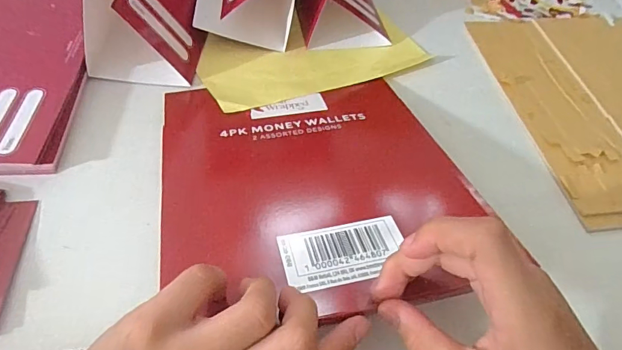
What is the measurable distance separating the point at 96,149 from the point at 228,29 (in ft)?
0.519

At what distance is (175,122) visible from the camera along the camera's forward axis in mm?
328

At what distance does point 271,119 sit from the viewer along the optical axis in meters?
0.332

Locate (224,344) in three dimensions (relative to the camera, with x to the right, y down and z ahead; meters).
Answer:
(-0.034, 0.067, 0.168)

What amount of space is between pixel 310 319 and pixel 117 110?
0.255 m

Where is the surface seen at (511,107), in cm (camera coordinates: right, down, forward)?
(17.7, -5.9, 37.7)

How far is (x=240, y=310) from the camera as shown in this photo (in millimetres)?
172

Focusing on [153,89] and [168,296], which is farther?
[153,89]

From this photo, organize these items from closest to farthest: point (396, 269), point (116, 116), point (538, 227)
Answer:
point (396, 269)
point (538, 227)
point (116, 116)

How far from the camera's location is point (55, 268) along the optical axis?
0.267 meters

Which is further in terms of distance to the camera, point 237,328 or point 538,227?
point 538,227

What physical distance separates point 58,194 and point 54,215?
1.7 centimetres

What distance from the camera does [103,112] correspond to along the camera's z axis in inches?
13.44

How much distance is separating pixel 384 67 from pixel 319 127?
0.113 m

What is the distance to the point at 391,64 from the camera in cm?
40.1

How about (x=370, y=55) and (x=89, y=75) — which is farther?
(x=370, y=55)

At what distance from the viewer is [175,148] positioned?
305 mm

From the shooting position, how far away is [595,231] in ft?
1.000

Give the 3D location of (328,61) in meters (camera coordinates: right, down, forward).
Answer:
(0.016, -0.107, 0.402)

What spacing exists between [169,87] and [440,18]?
11.64 inches

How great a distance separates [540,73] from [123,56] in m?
0.384

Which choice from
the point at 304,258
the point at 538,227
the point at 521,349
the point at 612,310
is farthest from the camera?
the point at 538,227

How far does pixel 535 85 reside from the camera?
0.399m
